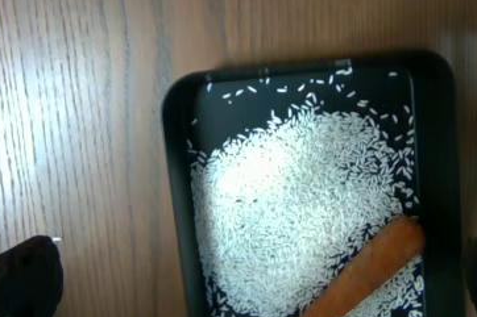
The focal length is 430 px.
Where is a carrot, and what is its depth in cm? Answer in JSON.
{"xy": [395, 243], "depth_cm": 30.0}
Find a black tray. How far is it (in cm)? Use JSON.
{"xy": [419, 66], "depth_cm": 29.8}
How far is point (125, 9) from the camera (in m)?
0.29
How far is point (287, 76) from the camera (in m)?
0.30
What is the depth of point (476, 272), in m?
0.09
